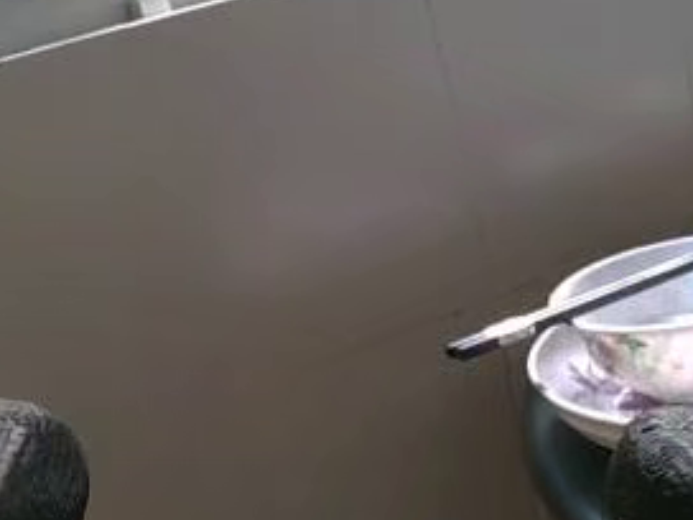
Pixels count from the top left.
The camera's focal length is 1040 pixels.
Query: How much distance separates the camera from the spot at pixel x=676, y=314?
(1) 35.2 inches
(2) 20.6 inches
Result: (2) 20.6 inches
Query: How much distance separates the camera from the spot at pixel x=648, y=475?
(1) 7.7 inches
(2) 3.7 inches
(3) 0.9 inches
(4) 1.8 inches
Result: (2) 3.7 inches
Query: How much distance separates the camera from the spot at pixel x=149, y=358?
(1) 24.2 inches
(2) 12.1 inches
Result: (1) 24.2 inches
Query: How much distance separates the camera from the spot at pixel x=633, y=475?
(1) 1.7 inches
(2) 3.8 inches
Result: (2) 3.8 inches
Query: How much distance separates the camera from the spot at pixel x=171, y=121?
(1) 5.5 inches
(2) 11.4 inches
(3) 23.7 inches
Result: (3) 23.7 inches
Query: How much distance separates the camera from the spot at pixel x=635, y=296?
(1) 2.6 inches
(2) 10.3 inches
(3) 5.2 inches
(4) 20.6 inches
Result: (4) 20.6 inches
